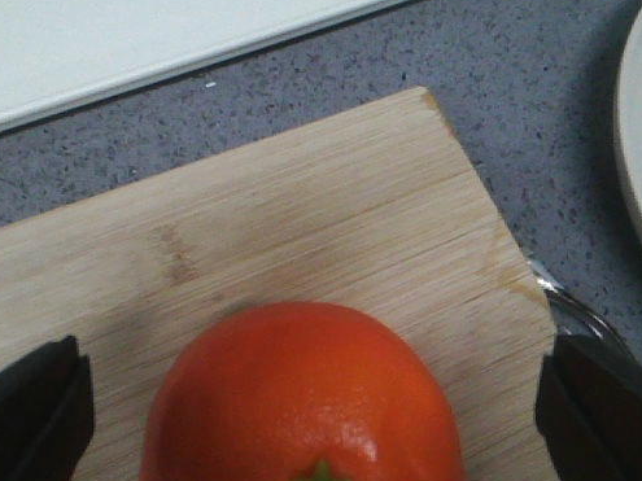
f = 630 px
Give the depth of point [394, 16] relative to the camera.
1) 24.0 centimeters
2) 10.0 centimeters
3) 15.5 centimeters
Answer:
1)
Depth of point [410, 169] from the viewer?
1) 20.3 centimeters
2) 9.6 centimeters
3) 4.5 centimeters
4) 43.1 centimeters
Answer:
1)
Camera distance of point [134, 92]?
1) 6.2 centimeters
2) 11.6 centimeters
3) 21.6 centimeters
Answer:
3)
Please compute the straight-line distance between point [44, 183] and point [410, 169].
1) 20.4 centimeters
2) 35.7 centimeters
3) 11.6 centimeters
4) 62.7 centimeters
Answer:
3)
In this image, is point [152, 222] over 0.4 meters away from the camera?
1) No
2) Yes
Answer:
1)
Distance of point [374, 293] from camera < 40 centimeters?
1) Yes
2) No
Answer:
1)
